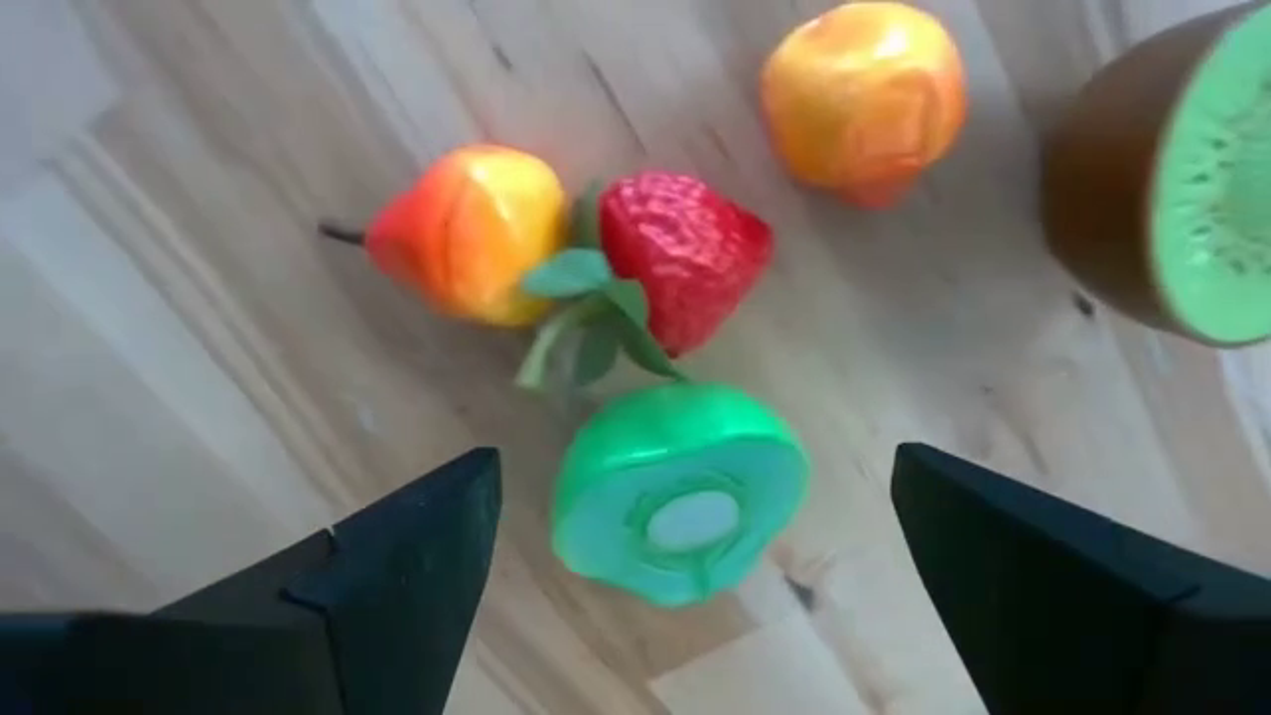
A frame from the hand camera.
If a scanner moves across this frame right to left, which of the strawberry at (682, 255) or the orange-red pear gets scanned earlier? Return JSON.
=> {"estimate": "the strawberry"}
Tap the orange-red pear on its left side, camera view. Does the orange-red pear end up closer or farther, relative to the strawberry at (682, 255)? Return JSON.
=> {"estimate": "closer"}
